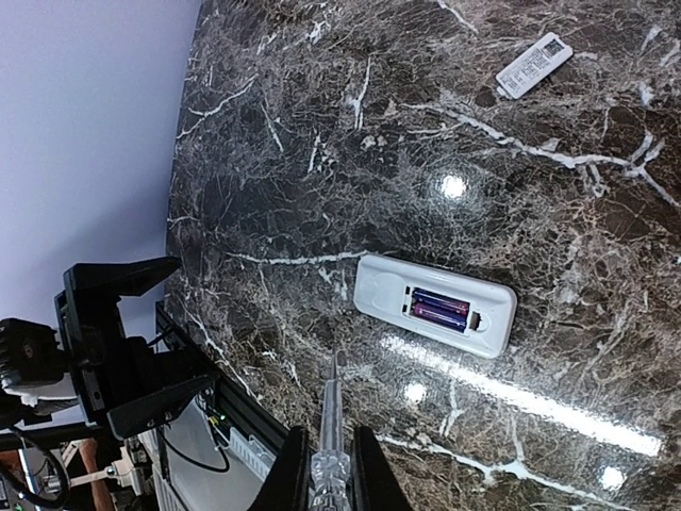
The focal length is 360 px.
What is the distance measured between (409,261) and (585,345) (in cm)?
14.3

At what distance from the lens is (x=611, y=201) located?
0.566 ft

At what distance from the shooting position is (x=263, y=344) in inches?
17.08

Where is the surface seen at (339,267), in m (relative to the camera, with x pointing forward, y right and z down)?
(0.337, 0.009, 0.010)

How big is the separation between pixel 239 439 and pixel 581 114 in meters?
0.561

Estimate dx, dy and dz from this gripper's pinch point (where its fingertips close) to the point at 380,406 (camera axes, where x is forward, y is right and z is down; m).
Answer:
(0.212, 0.044, 0.082)

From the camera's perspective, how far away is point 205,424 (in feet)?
1.895

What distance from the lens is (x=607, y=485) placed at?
163 millimetres

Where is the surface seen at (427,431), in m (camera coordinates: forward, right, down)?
(0.271, 0.080, 0.144)

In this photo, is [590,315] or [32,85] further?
[32,85]

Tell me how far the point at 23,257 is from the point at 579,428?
0.818 m

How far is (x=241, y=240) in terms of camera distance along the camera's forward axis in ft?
1.514

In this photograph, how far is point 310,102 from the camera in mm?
359

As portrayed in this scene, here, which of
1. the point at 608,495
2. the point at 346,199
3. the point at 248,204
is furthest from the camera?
the point at 248,204

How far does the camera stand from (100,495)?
943 mm

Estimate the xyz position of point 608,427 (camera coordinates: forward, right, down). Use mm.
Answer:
(169, 178, 110)

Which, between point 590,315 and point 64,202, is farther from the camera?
point 64,202

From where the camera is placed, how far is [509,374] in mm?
223

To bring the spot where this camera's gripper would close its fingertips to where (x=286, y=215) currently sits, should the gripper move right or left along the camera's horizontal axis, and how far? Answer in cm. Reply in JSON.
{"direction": "left", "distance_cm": 4.8}

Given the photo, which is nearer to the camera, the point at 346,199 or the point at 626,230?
the point at 626,230

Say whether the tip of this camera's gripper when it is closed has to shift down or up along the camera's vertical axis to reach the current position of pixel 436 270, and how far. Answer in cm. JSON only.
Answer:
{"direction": "up", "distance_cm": 4.2}

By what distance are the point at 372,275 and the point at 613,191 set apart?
0.186 m

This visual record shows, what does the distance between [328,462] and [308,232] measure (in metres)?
0.304

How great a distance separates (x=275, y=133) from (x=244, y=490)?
537 millimetres

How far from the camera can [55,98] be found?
49.8 cm

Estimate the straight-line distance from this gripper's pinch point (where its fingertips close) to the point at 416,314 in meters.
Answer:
0.175

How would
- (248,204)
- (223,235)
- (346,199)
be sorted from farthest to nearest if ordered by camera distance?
(223,235) → (248,204) → (346,199)
